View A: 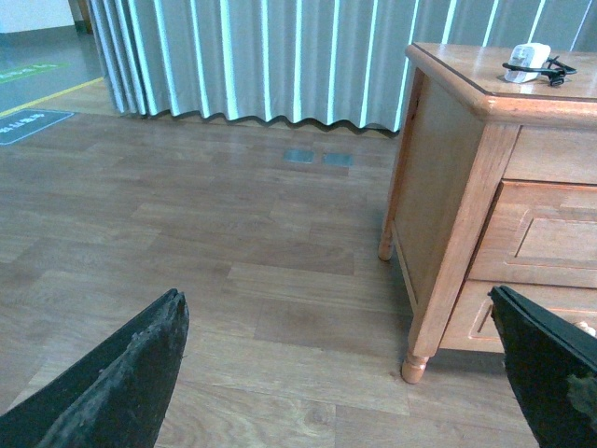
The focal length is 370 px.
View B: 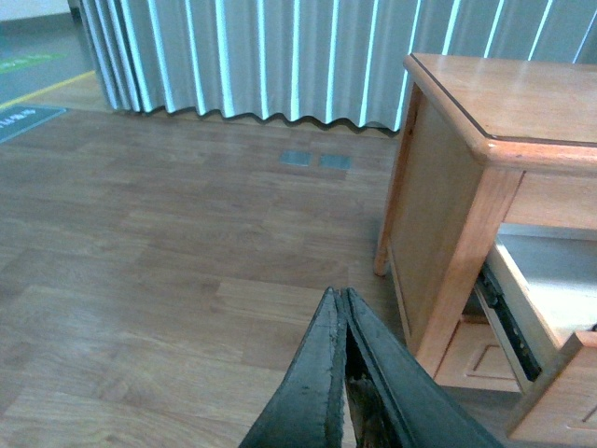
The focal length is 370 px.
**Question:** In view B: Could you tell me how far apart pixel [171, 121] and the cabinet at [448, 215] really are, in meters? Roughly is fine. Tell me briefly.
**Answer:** My estimate is 1.74m.

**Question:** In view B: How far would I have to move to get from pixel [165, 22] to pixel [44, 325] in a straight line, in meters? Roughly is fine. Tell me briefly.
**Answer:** Roughly 1.44m.

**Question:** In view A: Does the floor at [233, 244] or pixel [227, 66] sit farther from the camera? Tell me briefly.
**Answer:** pixel [227, 66]

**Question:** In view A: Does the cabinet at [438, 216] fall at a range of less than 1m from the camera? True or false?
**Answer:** True

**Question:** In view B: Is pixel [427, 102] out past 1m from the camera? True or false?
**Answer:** False

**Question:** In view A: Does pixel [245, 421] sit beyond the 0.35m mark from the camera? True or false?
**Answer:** True

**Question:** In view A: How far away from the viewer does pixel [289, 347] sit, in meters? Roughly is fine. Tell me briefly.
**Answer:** Roughly 0.75m.

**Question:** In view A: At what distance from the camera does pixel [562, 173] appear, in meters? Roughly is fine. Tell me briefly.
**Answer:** Around 0.43m.

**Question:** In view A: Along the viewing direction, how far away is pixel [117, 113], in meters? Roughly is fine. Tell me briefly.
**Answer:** Roughly 2.07m.

